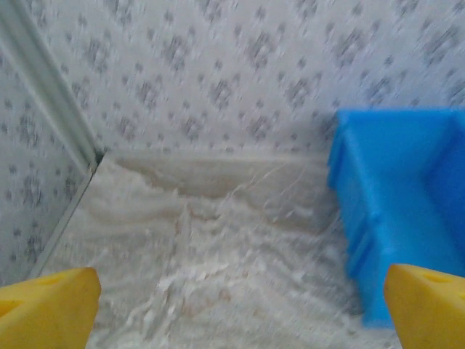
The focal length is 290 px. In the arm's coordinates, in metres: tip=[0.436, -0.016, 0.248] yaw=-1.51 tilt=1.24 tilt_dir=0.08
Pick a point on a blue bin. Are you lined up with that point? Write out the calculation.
Blue bin: pixel (396, 177)
Spot straight below the gripper: below the image
Offset right in the image: about 0.225 m
Offset up in the image: about 0.259 m
Image right, in the arm's axes = (cos(yaw), sin(yaw)) = (cos(-1.51), sin(-1.51)) = (0.061, -0.998)
Image up, in the arm's axes = (-sin(yaw), cos(yaw)) = (0.998, 0.061)
Move = offset right * image right + offset up * image up = 0.225 * (0.061, -0.998) + 0.259 * (0.998, 0.061) = (0.272, -0.209) m
Target = tip + move = (0.436, -0.016) + (0.272, -0.209) = (0.708, -0.225) m
Distance to move = sqrt(0.272^2 + (-0.209)^2) = 0.343 m
Lined up (within 0.02 m)? 0.343 >= 0.02, so no
